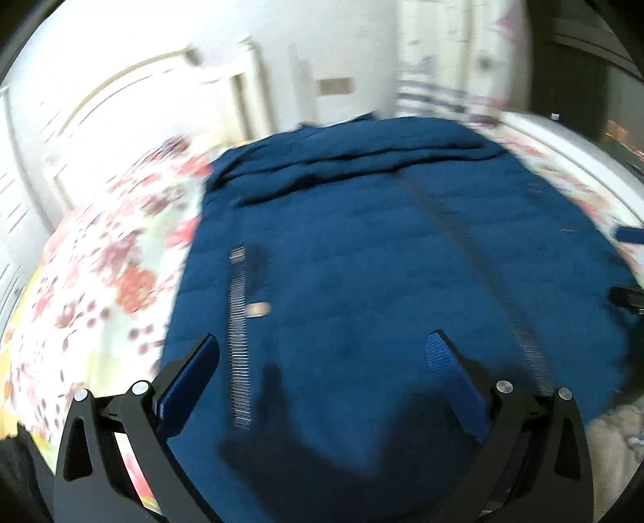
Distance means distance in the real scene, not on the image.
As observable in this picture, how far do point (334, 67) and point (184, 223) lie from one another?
112.8cm

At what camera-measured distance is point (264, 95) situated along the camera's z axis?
0.979 m

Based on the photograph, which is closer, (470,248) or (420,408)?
(420,408)

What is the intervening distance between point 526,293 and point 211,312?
0.260m

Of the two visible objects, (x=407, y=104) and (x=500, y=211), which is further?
(x=407, y=104)

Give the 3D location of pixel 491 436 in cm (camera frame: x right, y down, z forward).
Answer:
(4.4, 4.5, 4.2)

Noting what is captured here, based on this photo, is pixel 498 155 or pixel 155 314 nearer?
pixel 155 314

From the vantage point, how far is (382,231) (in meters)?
0.222

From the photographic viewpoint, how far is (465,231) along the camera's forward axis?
21.1 cm

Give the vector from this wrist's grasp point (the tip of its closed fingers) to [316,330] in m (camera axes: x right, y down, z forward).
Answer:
(-0.004, 0.009, 0.033)

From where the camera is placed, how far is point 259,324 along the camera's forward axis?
0.574 feet

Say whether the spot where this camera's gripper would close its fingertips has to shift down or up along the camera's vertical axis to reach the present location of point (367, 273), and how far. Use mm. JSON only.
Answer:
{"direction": "up", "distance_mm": 28}

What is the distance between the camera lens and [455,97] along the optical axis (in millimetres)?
654

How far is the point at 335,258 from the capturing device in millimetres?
208

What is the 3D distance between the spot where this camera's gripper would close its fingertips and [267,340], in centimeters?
5.4

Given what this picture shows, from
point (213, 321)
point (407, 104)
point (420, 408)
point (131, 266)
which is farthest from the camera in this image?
point (407, 104)

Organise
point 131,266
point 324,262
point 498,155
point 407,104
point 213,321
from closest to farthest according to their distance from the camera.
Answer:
point 213,321
point 324,262
point 131,266
point 498,155
point 407,104

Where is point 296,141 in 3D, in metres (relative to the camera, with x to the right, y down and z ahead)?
(-0.041, -0.188, 0.344)

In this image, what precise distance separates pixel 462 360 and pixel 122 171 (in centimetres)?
164.4

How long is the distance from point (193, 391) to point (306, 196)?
0.817ft

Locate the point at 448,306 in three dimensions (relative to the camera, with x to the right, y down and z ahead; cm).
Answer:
(8.8, 2.9, 15.8)

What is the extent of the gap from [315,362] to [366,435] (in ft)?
0.185

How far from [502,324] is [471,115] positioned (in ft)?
2.340

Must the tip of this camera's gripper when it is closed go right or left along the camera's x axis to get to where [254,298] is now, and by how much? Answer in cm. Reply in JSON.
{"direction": "left", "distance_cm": 5.6}

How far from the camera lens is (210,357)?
9.7 cm

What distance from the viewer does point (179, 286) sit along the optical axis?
211 millimetres

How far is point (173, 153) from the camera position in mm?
804
